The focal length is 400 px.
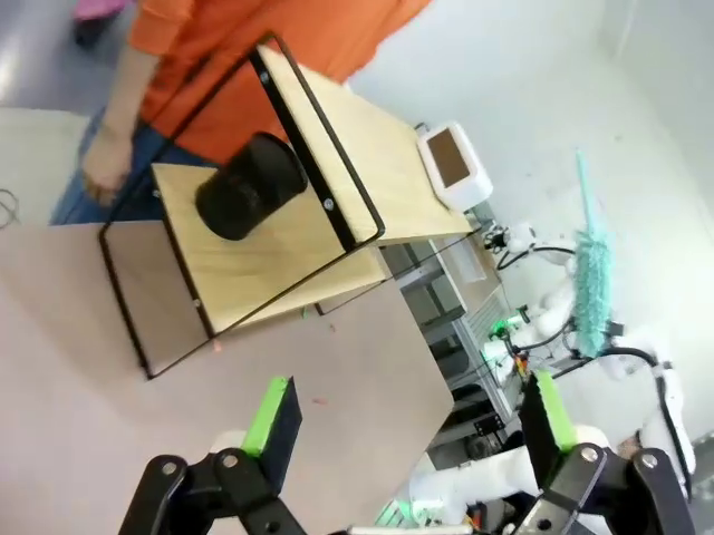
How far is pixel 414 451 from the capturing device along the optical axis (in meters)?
0.825

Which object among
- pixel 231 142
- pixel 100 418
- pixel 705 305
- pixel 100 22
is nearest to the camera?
pixel 100 418

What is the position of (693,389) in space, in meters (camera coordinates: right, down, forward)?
(3.122, 1.081, 2.717)

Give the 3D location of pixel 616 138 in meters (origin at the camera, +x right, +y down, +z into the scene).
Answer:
(2.228, -1.162, 2.857)

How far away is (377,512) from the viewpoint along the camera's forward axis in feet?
2.110

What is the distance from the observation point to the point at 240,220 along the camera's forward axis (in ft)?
1.377

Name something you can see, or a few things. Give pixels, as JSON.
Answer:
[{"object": "shelf", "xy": [279, 222]}]

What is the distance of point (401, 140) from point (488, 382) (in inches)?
67.34

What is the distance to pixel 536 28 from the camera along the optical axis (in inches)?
94.59

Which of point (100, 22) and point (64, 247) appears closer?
point (64, 247)

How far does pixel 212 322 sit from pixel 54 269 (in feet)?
0.770

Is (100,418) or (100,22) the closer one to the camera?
(100,418)

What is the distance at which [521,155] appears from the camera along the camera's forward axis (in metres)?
3.322

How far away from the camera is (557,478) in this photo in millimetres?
82

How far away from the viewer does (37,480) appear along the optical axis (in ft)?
0.892

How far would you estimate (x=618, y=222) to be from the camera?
2.965 metres

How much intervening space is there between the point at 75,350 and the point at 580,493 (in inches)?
19.09

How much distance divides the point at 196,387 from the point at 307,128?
0.376m
